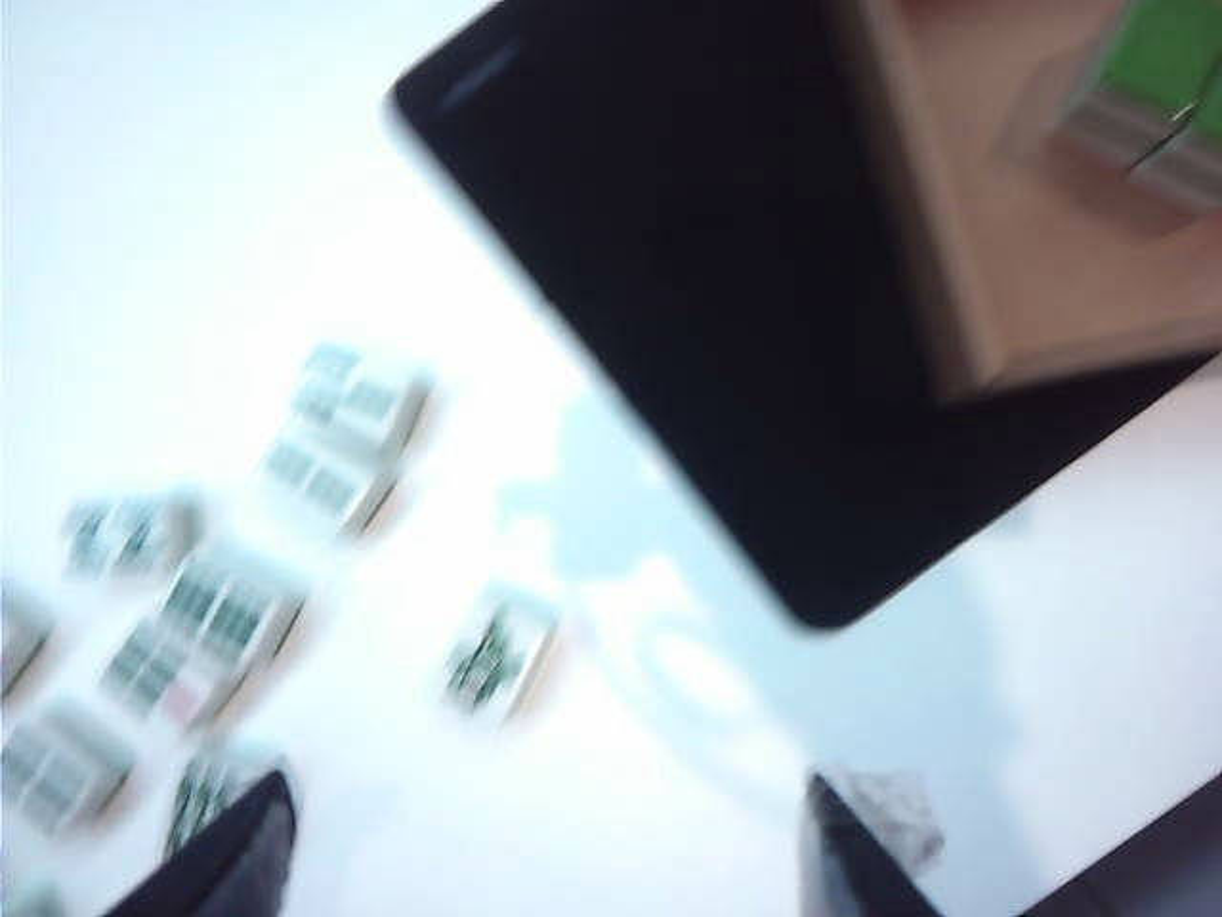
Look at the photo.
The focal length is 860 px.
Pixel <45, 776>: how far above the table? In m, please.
0.02m

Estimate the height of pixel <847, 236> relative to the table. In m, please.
0.00m

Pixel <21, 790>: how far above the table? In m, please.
0.02m

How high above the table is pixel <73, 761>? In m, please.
0.02m

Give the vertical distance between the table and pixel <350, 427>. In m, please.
0.02m

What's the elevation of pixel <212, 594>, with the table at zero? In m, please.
0.02m

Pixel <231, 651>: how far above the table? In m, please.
0.02m

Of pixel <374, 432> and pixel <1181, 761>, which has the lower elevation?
Pixel <1181, 761>

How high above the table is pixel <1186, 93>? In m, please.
0.05m

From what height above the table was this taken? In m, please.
0.34m

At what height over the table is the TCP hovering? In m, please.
0.25m

